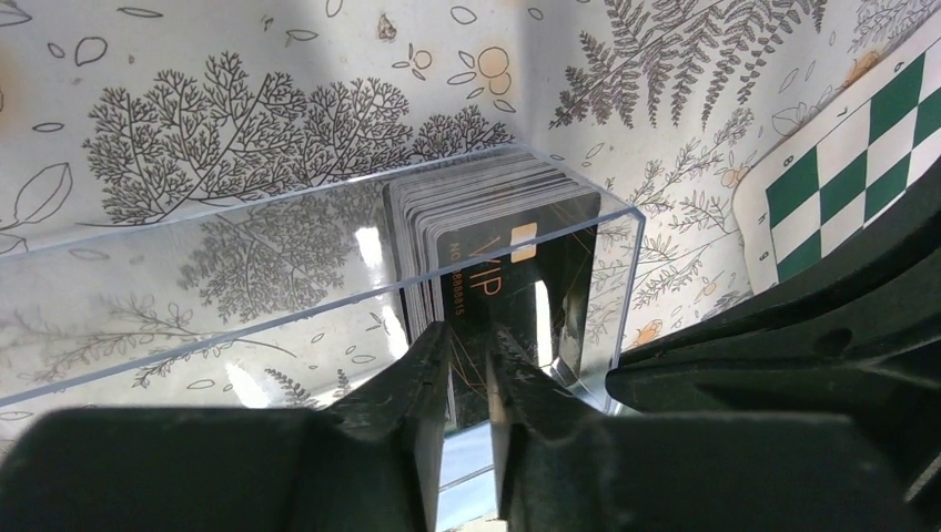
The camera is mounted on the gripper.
Input: how far forward along the gripper's pointing direction is the chequered board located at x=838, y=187 relative to the finger tips
A: 58.7 centimeters
B: 28.8 centimeters
C: 14.1 centimeters
Output: C
Input: How far do I need to slide sideways to line up with the chequered board?
A: 22.4 centimeters left
B: 22.4 centimeters right
Output: B
